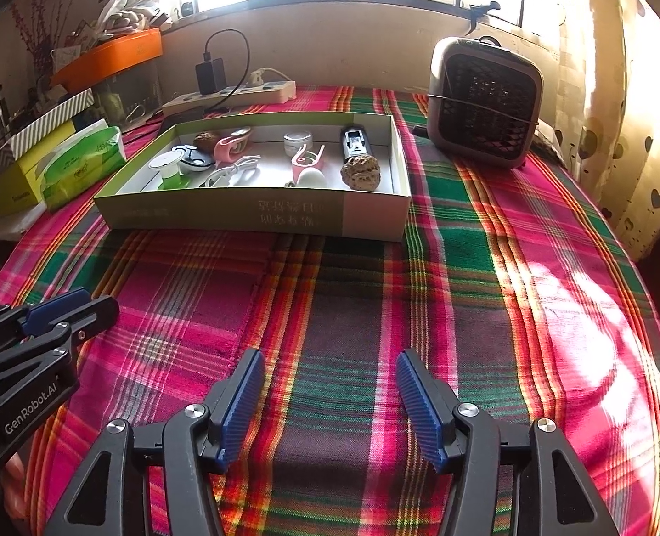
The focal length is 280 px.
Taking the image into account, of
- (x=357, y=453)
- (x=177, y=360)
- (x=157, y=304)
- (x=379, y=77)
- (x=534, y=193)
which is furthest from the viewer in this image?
(x=379, y=77)

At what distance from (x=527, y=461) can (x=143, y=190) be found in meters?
0.33

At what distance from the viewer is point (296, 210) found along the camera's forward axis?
0.539 ft

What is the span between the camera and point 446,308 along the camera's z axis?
14.1cm

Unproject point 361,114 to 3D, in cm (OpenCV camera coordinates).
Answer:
(3.0, -14.9, 24.4)

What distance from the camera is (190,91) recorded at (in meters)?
0.52

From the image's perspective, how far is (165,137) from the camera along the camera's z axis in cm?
24.6

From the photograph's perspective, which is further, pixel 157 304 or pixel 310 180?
pixel 310 180

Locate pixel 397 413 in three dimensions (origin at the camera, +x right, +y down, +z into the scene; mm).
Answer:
(29, 62, 107)

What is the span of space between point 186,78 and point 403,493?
769 mm

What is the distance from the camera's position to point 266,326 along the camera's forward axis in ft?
0.45

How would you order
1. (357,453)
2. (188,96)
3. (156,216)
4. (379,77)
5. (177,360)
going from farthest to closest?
(379,77)
(188,96)
(156,216)
(177,360)
(357,453)

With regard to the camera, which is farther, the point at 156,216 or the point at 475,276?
the point at 156,216

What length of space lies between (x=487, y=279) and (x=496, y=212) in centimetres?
8.0

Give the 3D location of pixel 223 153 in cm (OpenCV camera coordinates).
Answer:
(-9.9, -10.8, 23.7)

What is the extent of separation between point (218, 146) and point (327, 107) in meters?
0.21

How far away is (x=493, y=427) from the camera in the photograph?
0.205 feet

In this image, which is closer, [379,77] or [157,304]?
[157,304]

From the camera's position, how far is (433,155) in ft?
0.86

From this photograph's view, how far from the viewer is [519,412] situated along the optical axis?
97 millimetres

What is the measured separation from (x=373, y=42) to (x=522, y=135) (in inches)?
15.48

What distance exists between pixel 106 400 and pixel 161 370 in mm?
41

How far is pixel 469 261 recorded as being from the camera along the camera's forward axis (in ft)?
0.54
